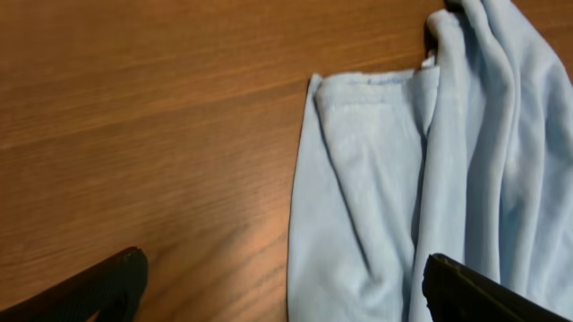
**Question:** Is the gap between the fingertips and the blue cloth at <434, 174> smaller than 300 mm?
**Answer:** Yes.

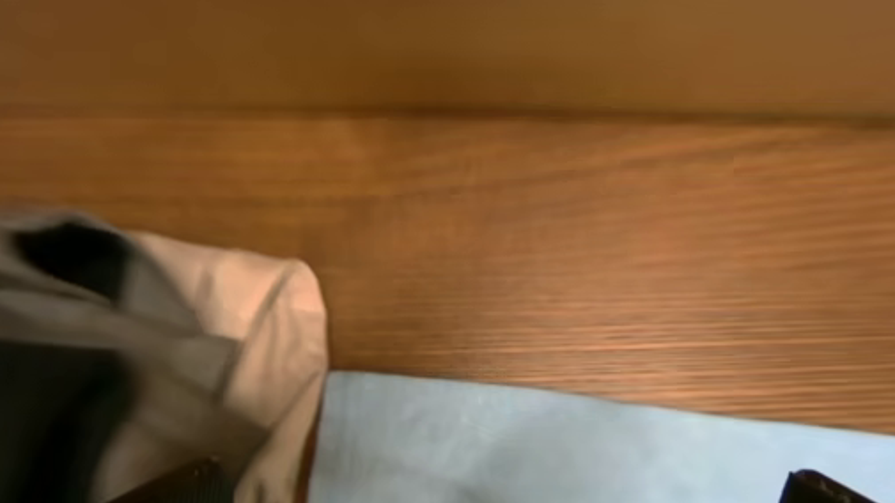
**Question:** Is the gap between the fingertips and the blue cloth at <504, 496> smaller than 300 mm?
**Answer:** Yes.

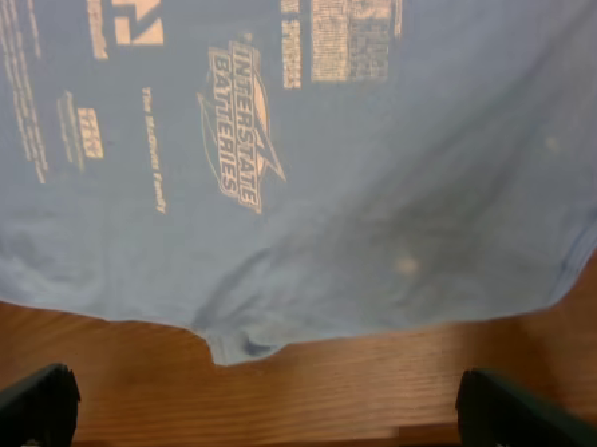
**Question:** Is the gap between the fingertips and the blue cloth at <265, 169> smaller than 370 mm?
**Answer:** Yes.

